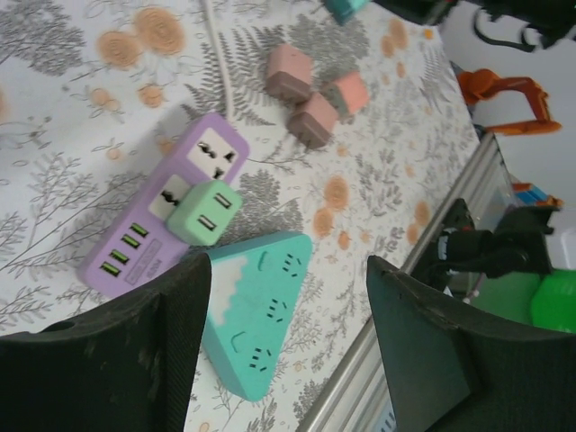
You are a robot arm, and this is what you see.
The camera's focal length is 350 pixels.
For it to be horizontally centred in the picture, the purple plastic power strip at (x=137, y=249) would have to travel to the right.
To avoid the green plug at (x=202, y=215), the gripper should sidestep right.
